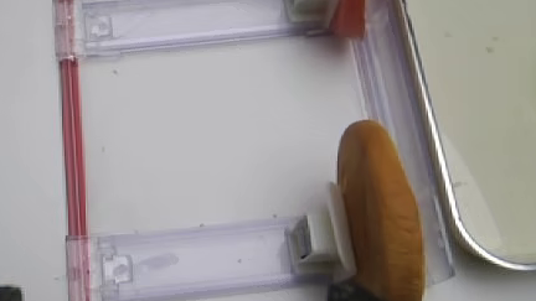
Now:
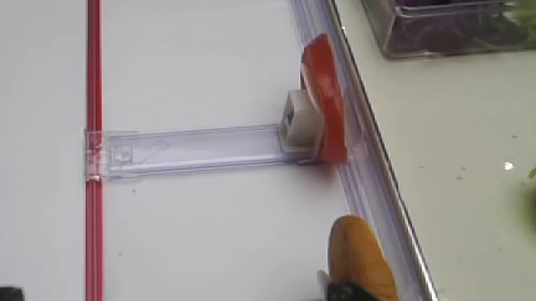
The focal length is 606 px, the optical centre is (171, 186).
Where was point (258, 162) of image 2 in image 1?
[260, 35]
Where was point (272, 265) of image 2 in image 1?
[273, 159]
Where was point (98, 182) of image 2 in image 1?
[73, 62]
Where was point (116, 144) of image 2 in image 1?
[91, 13]
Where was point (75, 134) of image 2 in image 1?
[42, 0]
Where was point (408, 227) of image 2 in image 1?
[429, 114]
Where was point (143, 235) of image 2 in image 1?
[128, 127]
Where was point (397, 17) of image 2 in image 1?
out of view
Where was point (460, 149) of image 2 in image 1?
[496, 12]
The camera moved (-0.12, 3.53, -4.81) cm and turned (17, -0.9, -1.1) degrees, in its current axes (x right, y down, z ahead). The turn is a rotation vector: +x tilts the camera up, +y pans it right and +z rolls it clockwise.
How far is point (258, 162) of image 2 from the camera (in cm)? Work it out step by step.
In image 1: (260, 35)
Lens distortion: small
With the camera's turn undone = (260, 35) rotated by (-17, 0.9, 1.1) degrees = (268, 219)
Parallax in y = 219 − 162 = 57 px
Pixels from centre = 219 − 186 = 33 px
Depth = (focal length × move down − pixels from centre × move ahead) ÷ parallax = (606 × 3.53 − 33 × (-4.81)) ÷ 57 = (2139.18 − (-158.73)) ÷ 57 = 2297.91 ÷ 57 = 40.3 cm
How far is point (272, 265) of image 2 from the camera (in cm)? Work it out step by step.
In image 1: (273, 159)
Lens distortion: small
With the camera's turn undone = (273, 159) rotated by (-17, 0.9, 1.1) degrees = (285, 344)
Parallax in y = 344 − 265 = 79 px
Pixels from centre = 344 − 186 = 158 px
Depth = (focal length × move down − pixels from centre × move ahead) ÷ parallax = (606 × 3.53 − 158 × (-4.81)) ÷ 79 = (2139.18 − (-759.98)) ÷ 79 = 2899.16 ÷ 79 = 36.7 cm
